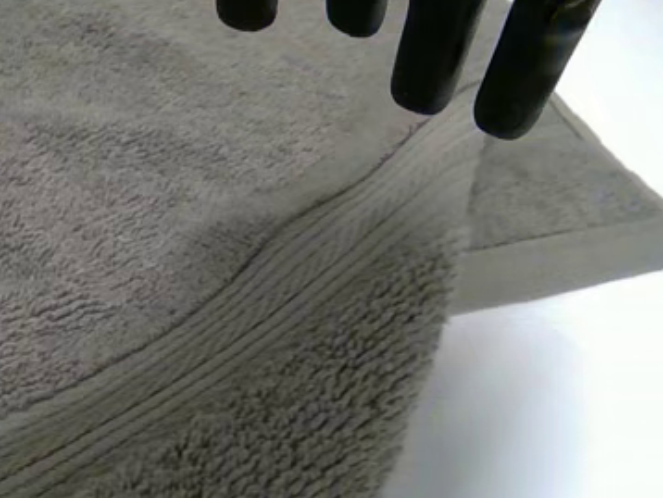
Of the spot at column 534, row 434 and the towel at column 104, row 380, nearest the camera position is the towel at column 104, row 380.
Of the spot at column 154, row 417 and the spot at column 599, row 298, nearest the camera position is the spot at column 154, row 417.
Of the spot at column 67, row 432 and the spot at column 176, row 110, nearest the camera position is the spot at column 67, row 432.
The camera is separated from the spot at column 87, row 373 by 15.0 centimeters.
The Euclidean distance from the spot at column 67, row 432 to the towel at column 104, row 380 measures 1.6 centimeters.
The scene depth at the spot at column 65, row 415 is 13.9 centimeters.
The segment joining the spot at column 176, row 110 and the spot at column 599, row 298 has a length of 15.7 centimeters.
